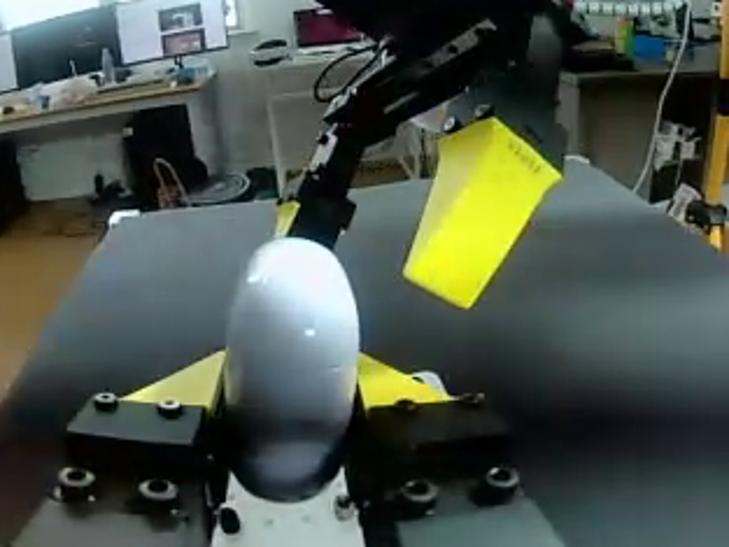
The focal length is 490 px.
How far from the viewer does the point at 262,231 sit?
1.849 feet

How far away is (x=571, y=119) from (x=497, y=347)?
1352mm

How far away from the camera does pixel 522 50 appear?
0.376 ft

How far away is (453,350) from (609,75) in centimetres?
138.7

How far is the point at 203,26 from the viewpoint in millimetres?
2082

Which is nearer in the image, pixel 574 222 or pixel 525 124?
pixel 525 124

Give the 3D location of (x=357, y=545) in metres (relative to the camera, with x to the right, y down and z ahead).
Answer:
(0.002, 0.141, 0.225)

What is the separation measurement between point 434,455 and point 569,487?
0.22m

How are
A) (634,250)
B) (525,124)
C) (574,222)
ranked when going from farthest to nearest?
(574,222)
(634,250)
(525,124)

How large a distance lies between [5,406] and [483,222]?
0.38 m

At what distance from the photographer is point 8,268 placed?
6.372ft

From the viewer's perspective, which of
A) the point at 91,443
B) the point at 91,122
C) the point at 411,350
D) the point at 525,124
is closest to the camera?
the point at 91,443

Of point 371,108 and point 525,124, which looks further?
point 371,108

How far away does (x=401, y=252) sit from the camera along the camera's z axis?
0.50 m

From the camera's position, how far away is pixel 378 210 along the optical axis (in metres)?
0.58

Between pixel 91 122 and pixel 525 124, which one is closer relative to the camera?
pixel 525 124

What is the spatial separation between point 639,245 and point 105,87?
224.8 cm

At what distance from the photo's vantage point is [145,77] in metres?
2.02

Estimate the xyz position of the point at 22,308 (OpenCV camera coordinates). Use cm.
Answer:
(-137.5, 21.2, 166.1)

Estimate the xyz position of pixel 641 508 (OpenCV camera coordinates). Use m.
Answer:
(0.159, 0.140, 0.223)

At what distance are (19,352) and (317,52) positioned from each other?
1.86 m

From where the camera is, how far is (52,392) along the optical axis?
1.060ft

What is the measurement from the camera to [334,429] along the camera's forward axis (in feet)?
0.32
